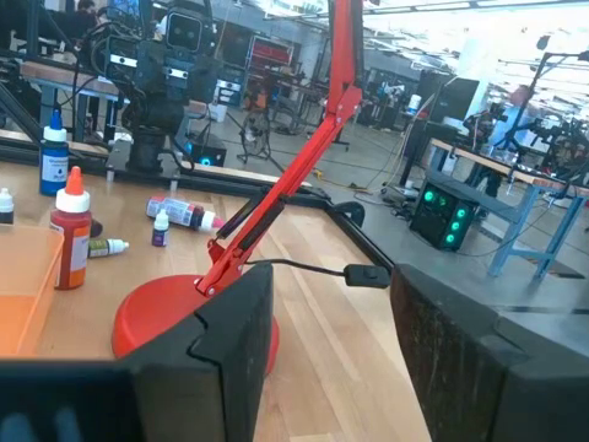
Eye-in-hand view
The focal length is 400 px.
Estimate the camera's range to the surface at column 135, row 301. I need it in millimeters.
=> It's about 351 mm away.
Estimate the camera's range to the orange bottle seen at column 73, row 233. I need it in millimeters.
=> It's about 363 mm away.
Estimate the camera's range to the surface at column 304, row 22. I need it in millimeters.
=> It's about 3667 mm away.
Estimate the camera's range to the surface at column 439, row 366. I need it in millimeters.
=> It's about 78 mm away.
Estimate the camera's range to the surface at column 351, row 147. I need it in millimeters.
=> It's about 4303 mm away.
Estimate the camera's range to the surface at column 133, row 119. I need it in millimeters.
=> It's about 669 mm away.
